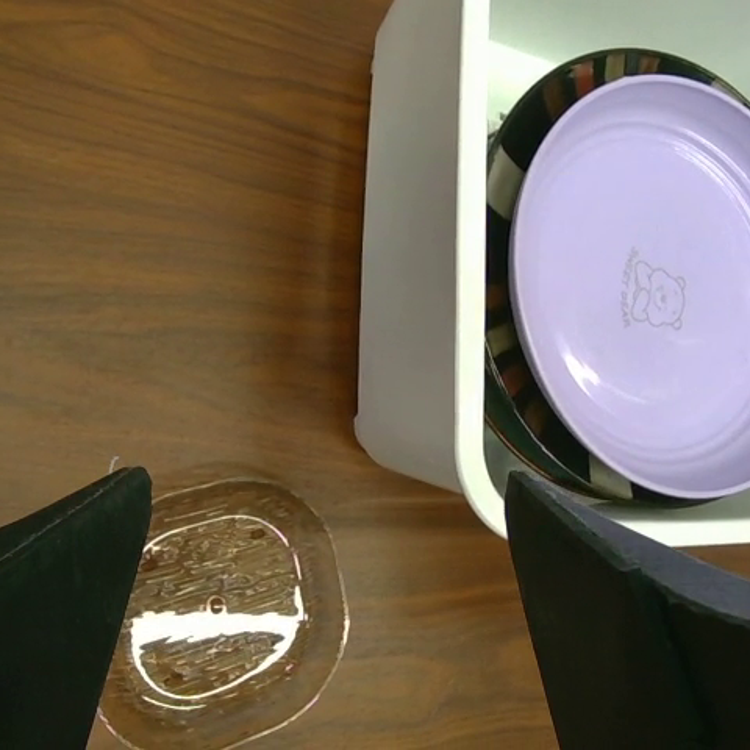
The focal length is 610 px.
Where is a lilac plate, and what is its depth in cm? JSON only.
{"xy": [674, 282], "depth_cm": 30.6}
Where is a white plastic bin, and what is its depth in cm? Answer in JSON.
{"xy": [455, 61], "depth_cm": 25.3}
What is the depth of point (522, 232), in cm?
25.7
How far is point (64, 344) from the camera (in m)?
0.328
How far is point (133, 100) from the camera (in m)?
0.352
